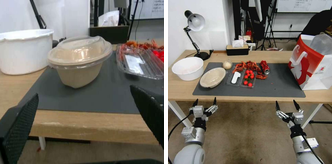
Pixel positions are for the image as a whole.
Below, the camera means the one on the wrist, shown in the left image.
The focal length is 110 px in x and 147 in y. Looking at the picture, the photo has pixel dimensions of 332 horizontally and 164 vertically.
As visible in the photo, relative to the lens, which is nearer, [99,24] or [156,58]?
[156,58]

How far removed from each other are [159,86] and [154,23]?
2942 millimetres

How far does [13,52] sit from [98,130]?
0.957 feet

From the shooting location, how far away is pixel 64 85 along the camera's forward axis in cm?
29.0

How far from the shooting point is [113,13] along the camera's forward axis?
68.3 centimetres

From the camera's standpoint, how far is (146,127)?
0.581 feet

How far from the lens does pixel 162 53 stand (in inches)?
15.60

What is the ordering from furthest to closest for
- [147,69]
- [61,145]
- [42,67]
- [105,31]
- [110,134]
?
[61,145] > [105,31] > [42,67] > [147,69] > [110,134]

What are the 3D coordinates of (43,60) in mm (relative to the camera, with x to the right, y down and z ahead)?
(-136, -56, 383)

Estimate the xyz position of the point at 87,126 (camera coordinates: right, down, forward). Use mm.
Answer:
(9, 54, 183)

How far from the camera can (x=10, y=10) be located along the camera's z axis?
726mm

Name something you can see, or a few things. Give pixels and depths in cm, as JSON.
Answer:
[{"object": "lidded beige bowl", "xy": [80, 61], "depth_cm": 21.5}]

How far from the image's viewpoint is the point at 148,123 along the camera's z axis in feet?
0.30

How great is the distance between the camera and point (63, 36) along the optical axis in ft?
2.51

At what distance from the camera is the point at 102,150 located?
3.359 ft

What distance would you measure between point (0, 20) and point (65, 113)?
0.86 m

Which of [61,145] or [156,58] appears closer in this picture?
[156,58]

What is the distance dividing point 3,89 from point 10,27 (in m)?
0.64
